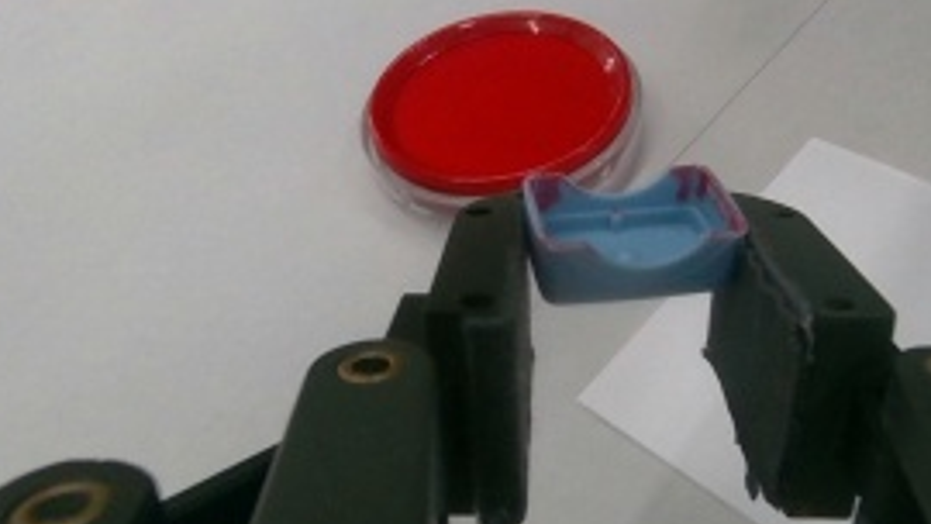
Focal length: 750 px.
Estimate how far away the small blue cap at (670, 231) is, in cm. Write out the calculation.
Real size ≈ 2.4 cm
Edge pixels: (531, 242), (748, 226)
Size in pixels = √((748 - 531)² + (242 - 226)²) = 218 px
Depth = focal length × real size / size in pixels = 750 × 2.4 / 218 = 8.3 cm
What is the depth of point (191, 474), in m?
0.170
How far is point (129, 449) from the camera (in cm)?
17.5
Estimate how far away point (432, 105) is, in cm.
21.6
